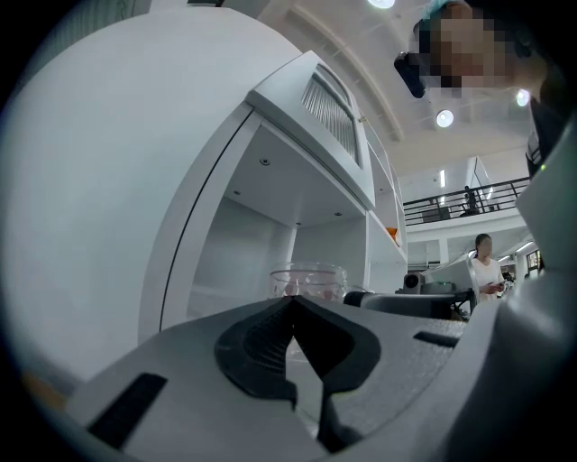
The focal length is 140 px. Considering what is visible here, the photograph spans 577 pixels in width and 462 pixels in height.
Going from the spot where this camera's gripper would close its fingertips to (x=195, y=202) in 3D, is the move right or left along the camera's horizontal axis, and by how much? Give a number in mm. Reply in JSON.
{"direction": "left", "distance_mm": 77}

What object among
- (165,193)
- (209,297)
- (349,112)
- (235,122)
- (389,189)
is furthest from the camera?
(389,189)

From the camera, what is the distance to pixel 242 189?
0.27 m

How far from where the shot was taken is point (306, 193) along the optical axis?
241mm

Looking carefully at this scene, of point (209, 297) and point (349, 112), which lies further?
point (349, 112)

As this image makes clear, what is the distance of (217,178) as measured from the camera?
0.319ft

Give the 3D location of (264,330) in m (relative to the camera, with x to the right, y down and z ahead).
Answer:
(-0.015, 0.059, 0.068)

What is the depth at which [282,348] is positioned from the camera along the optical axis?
8.3cm

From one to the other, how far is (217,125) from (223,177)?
0.05 metres

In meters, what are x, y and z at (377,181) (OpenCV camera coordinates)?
(0.427, -0.238, 0.581)

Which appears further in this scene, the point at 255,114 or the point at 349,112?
the point at 349,112

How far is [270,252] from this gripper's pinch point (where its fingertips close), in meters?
0.29

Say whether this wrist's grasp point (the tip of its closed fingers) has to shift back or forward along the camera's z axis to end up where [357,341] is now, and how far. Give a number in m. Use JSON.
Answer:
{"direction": "back", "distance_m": 0.064}

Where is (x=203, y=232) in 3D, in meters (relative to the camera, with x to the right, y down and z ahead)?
(-0.063, 0.002, 0.089)

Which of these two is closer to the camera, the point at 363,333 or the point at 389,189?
the point at 363,333

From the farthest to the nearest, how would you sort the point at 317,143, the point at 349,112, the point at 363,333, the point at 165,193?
1. the point at 349,112
2. the point at 317,143
3. the point at 165,193
4. the point at 363,333

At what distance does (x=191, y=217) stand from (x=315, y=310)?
0.10 m

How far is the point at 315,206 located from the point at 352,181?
0.09 meters

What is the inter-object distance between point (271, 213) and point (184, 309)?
12.06 inches

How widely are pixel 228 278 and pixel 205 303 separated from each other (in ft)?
0.27

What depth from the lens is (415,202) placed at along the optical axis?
3.29 meters

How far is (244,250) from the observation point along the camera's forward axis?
0.35m

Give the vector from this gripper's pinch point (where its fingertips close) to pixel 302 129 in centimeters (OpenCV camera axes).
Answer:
(0.7, -17.8, 3.5)

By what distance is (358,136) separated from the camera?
30.2 cm

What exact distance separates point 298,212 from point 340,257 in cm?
14.1

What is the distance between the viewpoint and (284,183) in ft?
0.74

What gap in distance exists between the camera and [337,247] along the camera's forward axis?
11.83 inches
